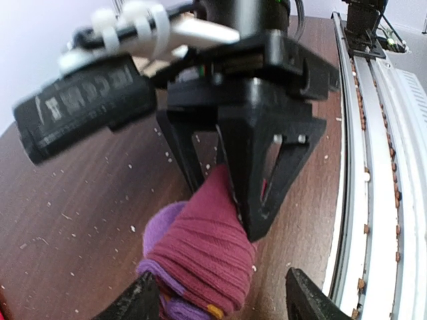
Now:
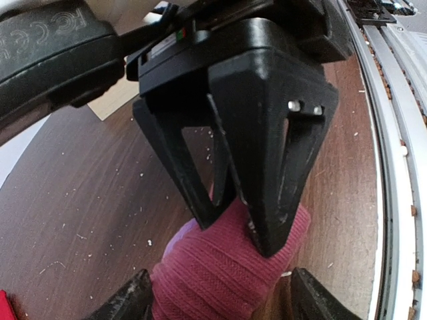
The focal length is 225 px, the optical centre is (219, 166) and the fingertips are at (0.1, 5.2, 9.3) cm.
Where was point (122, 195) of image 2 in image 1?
[110, 183]
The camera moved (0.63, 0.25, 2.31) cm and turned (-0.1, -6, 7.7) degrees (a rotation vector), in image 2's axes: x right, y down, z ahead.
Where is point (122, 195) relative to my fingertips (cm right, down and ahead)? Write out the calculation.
Match in image 1: (110, 183)
Lens distortion: too large to triangulate
Depth by eye ≈ 20.0 cm
Right of the camera ≈ -9.3 cm
Down from the camera ≈ 2.8 cm
From the fingertips = (right, down, depth) − fingertips = (-9.3, 2.8, 20.0) − (0.1, 5.2, 9.3) = (-9.4, -2.4, 10.7) cm
Would closing now pinch that exact spot? no
